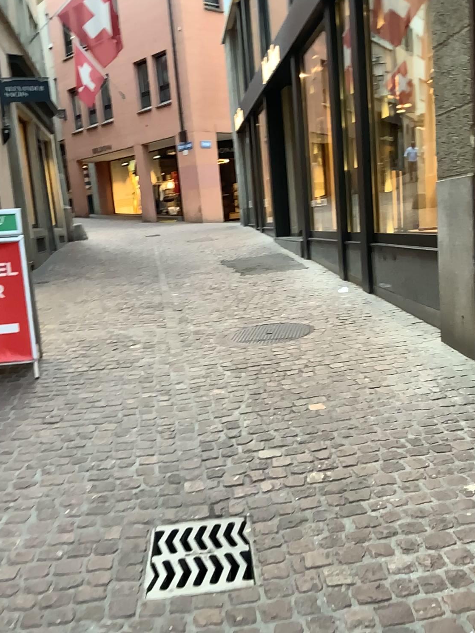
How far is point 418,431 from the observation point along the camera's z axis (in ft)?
10.6

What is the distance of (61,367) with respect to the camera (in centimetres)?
497

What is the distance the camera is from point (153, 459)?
326 cm

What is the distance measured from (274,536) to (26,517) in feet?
3.44

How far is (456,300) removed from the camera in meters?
4.39

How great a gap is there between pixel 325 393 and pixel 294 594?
1893 millimetres

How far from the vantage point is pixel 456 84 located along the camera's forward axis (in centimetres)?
419

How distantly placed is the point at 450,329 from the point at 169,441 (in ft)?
7.11

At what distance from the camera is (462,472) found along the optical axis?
2.76 meters

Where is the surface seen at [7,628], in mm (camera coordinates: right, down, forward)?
(-701, 952, 2050)

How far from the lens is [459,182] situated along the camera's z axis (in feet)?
14.2

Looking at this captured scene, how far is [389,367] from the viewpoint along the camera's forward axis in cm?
425

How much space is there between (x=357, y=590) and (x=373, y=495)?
0.64 metres

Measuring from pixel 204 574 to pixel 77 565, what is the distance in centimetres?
47

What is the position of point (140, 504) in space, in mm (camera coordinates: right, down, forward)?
(-404, 789, 2829)

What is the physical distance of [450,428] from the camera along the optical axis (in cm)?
322

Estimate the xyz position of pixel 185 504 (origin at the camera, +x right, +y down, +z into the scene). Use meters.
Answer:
(-0.22, 0.78, 2.81)
